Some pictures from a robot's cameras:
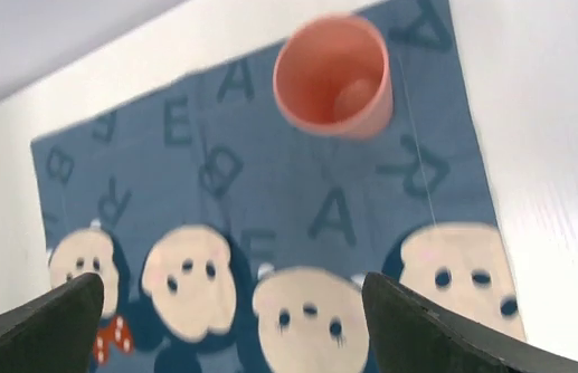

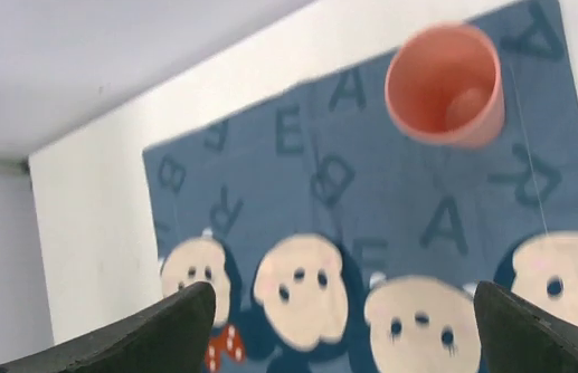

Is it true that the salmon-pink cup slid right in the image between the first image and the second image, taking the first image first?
yes
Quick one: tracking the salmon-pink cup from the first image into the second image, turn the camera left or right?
right
